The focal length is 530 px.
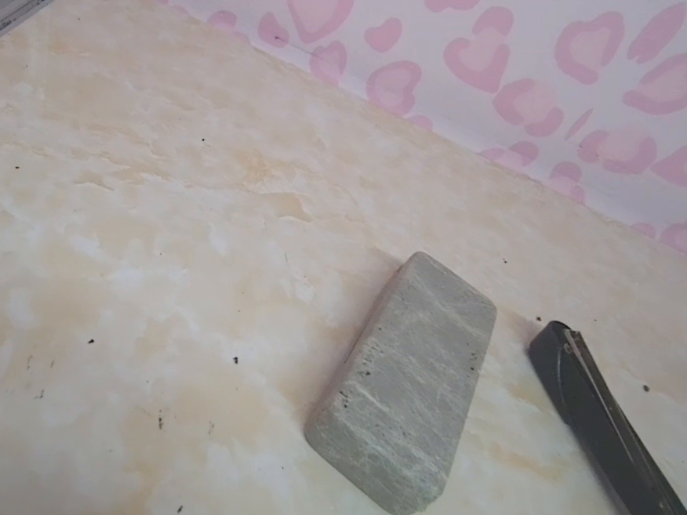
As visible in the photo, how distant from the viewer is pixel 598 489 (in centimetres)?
37.3

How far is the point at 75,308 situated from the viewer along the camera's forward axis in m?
0.26

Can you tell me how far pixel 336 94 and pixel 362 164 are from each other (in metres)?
0.11

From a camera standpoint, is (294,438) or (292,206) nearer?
(294,438)

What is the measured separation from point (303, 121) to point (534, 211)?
0.25 metres

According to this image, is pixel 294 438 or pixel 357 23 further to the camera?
pixel 357 23

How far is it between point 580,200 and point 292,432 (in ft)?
1.71

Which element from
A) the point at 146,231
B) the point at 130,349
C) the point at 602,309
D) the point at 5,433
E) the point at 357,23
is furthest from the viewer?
the point at 357,23

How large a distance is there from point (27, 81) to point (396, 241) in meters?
0.31

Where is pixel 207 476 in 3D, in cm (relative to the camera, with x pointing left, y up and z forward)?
(6.7, -9.9, 24.5)

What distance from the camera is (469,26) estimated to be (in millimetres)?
579

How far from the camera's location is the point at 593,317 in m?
0.51

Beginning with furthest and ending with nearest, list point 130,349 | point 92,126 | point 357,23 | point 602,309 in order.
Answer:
point 357,23, point 602,309, point 92,126, point 130,349

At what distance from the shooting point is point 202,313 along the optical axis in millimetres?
305

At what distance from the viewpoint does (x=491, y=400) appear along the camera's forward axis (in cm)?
37.8

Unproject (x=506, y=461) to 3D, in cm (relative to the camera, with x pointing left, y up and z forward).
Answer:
(-9.3, -11.5, 35.0)

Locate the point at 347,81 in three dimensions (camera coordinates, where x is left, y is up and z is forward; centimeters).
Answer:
(0.2, 18.8, 61.4)

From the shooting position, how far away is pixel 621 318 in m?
0.52

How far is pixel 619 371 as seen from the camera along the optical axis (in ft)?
1.54

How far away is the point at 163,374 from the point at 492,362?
238mm

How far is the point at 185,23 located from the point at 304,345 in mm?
367

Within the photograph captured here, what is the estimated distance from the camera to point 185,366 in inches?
10.90
